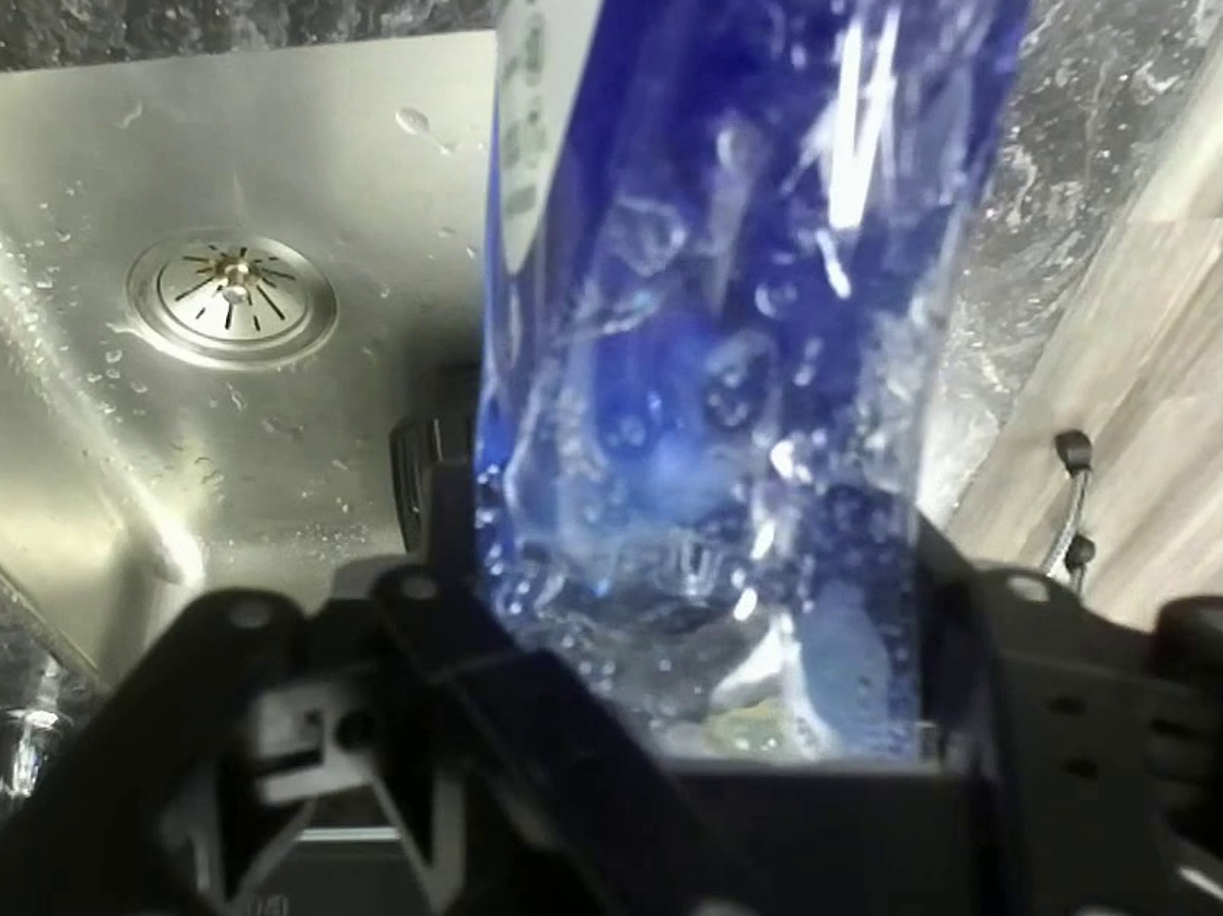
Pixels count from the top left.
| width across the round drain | 0.111 m. |
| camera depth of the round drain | 0.599 m. |
